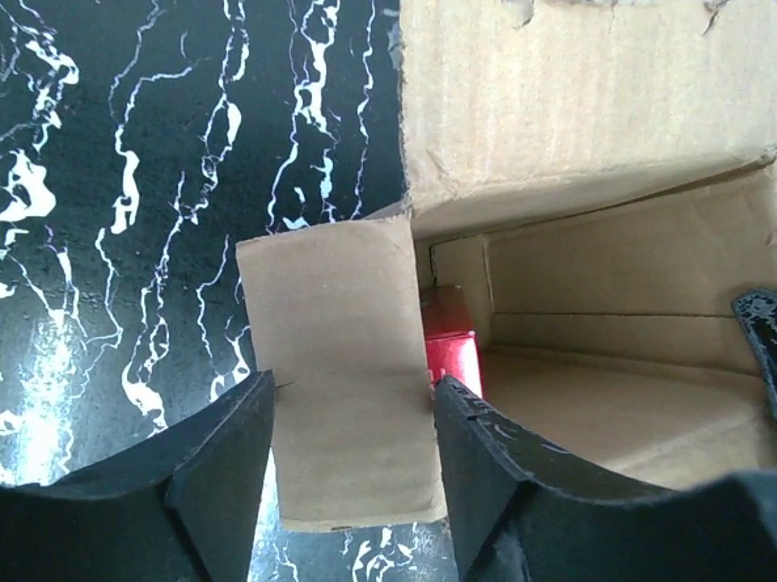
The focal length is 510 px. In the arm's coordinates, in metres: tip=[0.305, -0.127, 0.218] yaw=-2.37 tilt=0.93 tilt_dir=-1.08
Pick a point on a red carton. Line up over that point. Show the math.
Red carton: pixel (450, 344)
Spot straight below the gripper: (353, 385)
Error right in the picture ≈ 0.040 m
Error up in the picture ≈ 0.011 m
Picture right, in the arm's axes = (cos(yaw), sin(yaw)) = (cos(-2.37), sin(-2.37)) = (-0.717, -0.697)
Picture up, in the arm's axes = (-sin(yaw), cos(yaw)) = (0.697, -0.717)
Move = error right · picture right + error up · picture up = 0.040 · (-0.717, -0.697) + 0.011 · (0.697, -0.717) = (-0.021, -0.036) m
Goal = tip + move = (0.305, -0.127) + (-0.021, -0.036) = (0.284, -0.163) m
Distance to move = √((-0.021)² + (-0.036)²) = 0.042 m
Lined up before moving (within 0.02 m)? 0.042 ≥ 0.02, so no
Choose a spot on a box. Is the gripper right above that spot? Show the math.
Box: pixel (588, 143)
Spot straight below the gripper: (353, 385)
Error right in the picture ≈ 0.070 m
Error up in the picture ≈ 0.075 m
Picture right, in the arm's axes = (cos(yaw), sin(yaw)) = (cos(-2.37), sin(-2.37)) = (-0.717, -0.697)
Picture up, in the arm's axes = (-sin(yaw), cos(yaw)) = (0.697, -0.717)
Move = error right · picture right + error up · picture up = 0.070 · (-0.717, -0.697) + 0.075 · (0.697, -0.717) = (0.002, -0.103) m
Goal = tip + move = (0.305, -0.127) + (0.002, -0.103) = (0.307, -0.230) m
Distance to move = √(0.002² + (-0.103)²) = 0.103 m
Lined up (within 0.02 m)? 0.103 ≥ 0.02, so no
